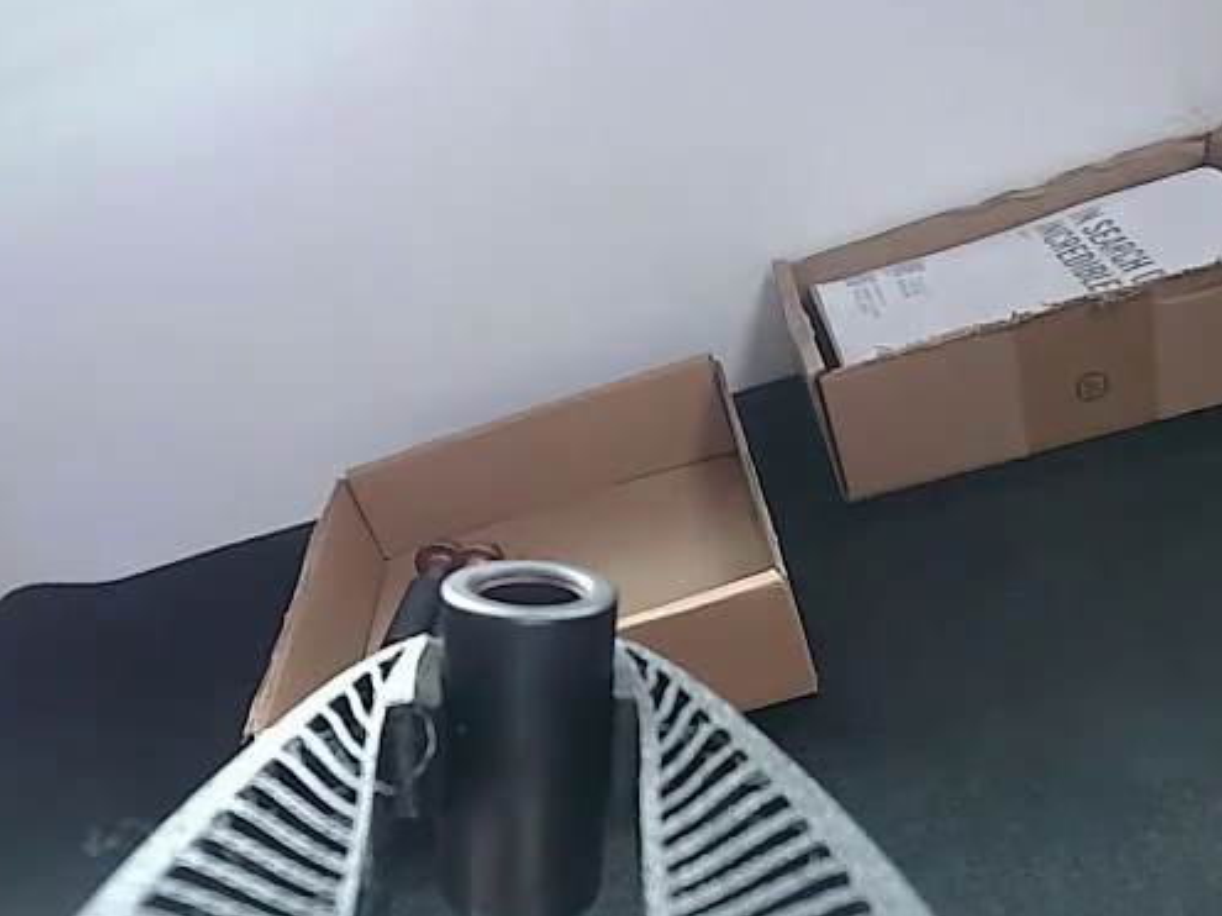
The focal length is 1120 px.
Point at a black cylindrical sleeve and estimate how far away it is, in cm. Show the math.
Position in the image: (517, 761)
Edges: (440, 741), (610, 745)
Size in the image = √((610 − 440)² + (745 − 741)²) = 170 px
Physical size ≈ 1.9 cm
Distance = focal length × physical size ÷ size in the image = 1120 × 1.9 ÷ 170 = 12.5 cm
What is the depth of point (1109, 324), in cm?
34.5
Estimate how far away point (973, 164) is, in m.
0.436
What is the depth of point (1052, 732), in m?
0.279
